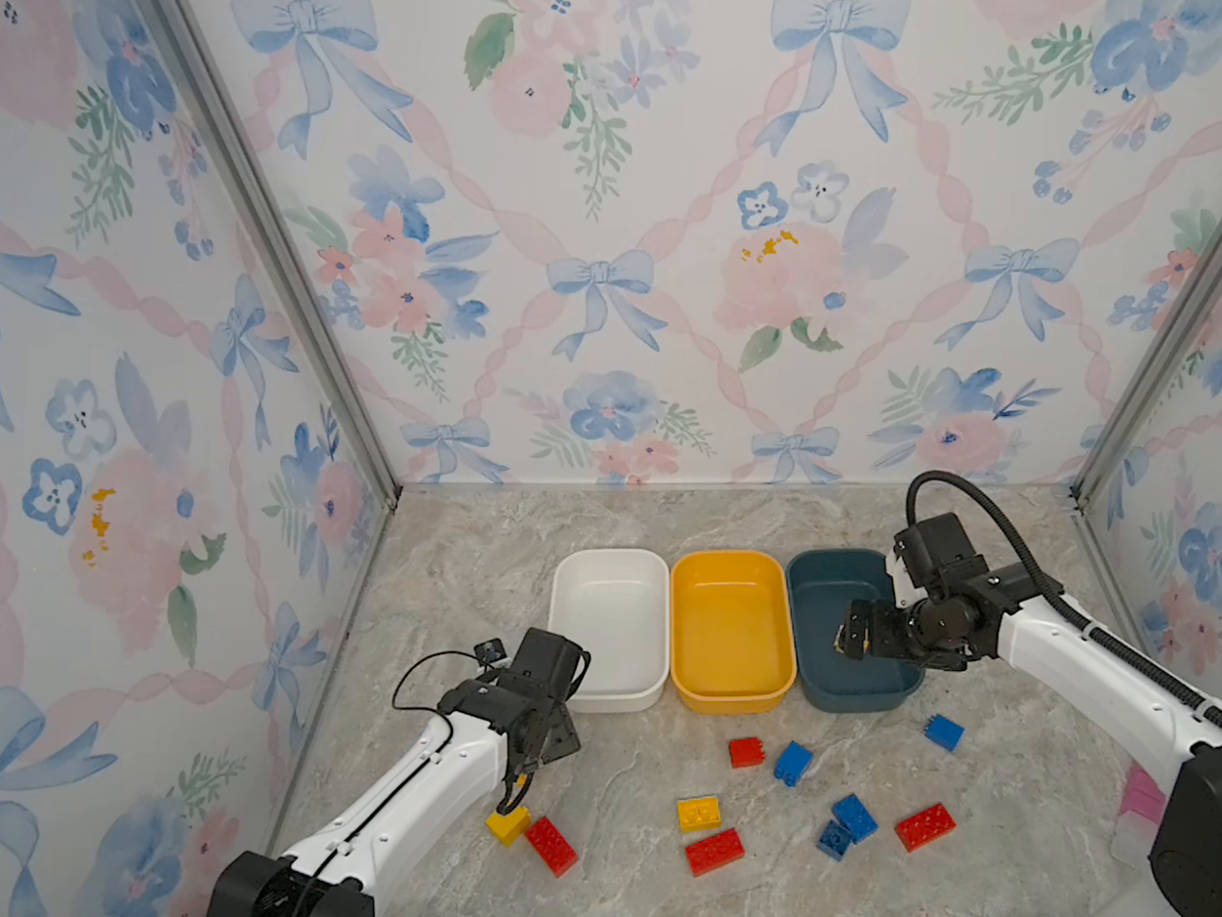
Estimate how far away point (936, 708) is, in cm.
97.7
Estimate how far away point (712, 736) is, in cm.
95.4
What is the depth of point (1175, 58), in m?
0.79
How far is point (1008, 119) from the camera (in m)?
0.84
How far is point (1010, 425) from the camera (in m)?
1.17
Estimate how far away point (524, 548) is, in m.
1.15
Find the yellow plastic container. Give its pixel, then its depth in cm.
(733, 618), 106.4 cm
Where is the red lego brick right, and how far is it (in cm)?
(936, 822), 86.2 cm
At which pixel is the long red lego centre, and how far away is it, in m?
(706, 856), 0.839 m
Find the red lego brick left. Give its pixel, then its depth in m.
(549, 842), 0.845 m
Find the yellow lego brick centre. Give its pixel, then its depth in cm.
(699, 813), 88.2 cm
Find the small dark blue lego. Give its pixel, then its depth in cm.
(835, 840), 84.8 cm
